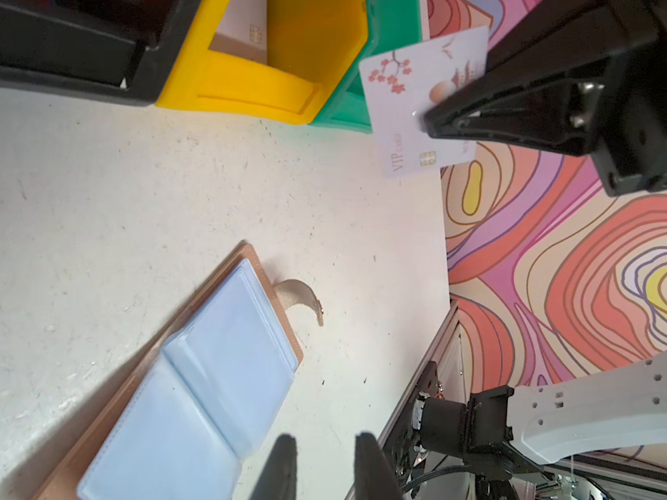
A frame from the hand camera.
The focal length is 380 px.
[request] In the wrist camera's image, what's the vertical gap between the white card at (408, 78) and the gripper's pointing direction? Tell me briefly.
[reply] That's 7.0 cm up, gripper frame.
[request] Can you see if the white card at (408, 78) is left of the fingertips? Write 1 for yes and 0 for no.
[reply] 0
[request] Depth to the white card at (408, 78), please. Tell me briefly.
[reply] Depth: 19.0 cm.
